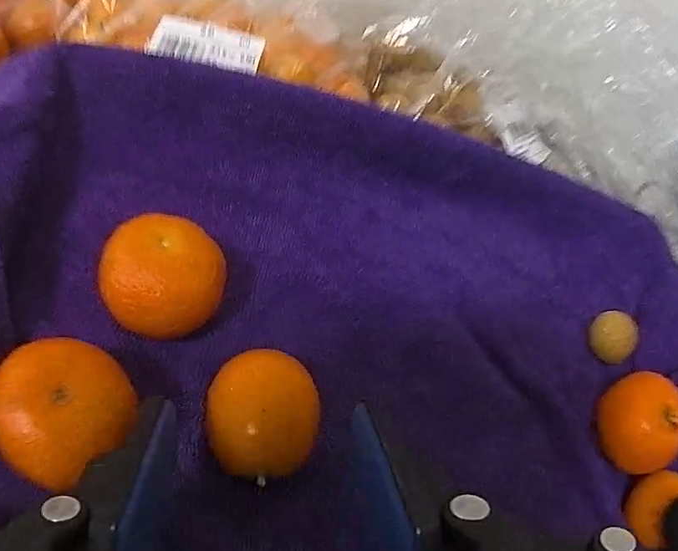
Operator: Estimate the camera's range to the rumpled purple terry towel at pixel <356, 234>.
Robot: 8.4 inches
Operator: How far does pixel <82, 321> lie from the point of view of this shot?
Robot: 5.8 inches
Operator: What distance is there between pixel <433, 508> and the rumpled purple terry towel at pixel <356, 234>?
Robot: 5.7 inches
